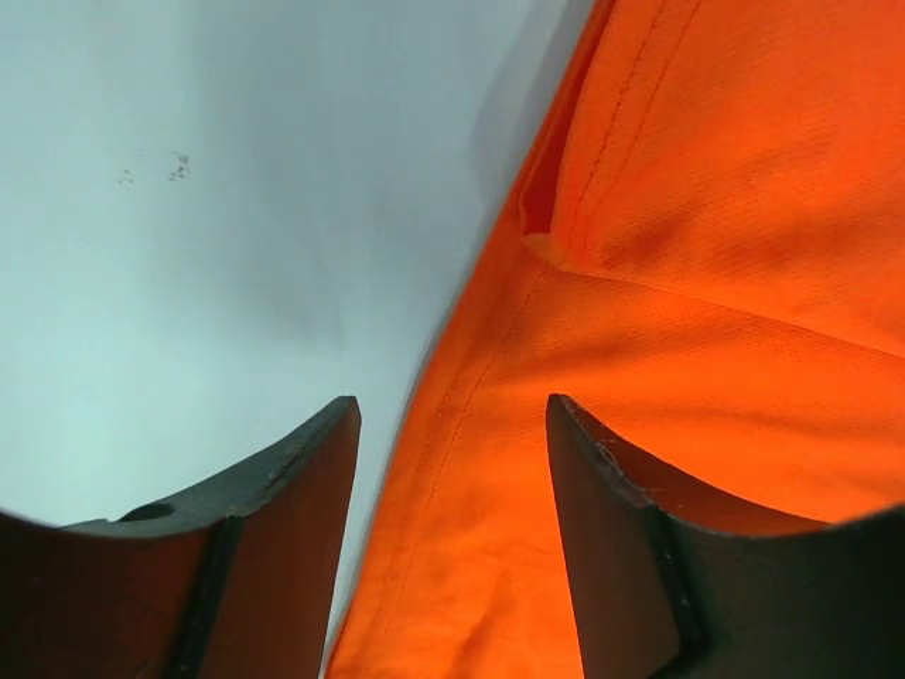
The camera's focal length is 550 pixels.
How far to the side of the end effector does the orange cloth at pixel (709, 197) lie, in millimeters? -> Right 66 millimeters
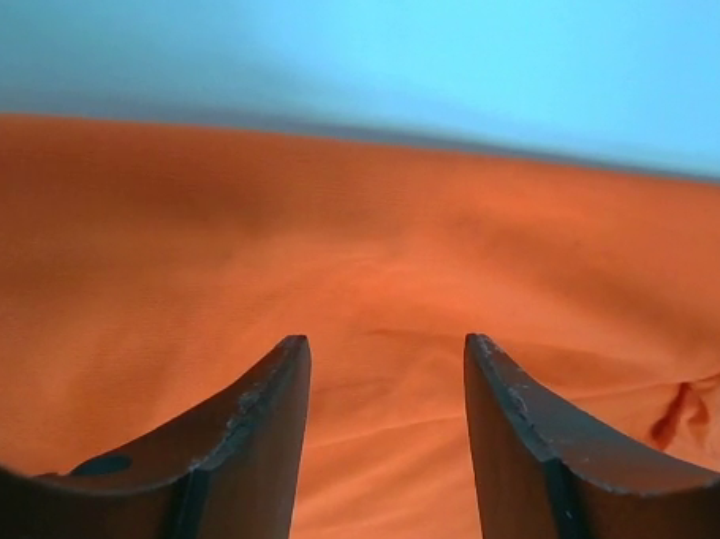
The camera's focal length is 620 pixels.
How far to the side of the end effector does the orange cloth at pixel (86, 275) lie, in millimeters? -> Left 71 millimeters
